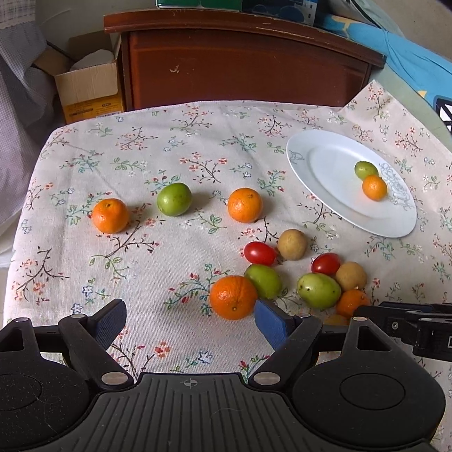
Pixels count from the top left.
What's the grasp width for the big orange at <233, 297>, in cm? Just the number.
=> 3.3
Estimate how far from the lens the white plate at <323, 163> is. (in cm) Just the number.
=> 30.2
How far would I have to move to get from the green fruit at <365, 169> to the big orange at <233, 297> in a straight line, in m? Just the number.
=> 0.260
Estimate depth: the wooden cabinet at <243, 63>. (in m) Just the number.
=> 0.325
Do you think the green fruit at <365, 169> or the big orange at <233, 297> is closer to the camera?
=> big orange
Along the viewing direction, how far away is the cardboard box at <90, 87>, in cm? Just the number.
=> 41.2
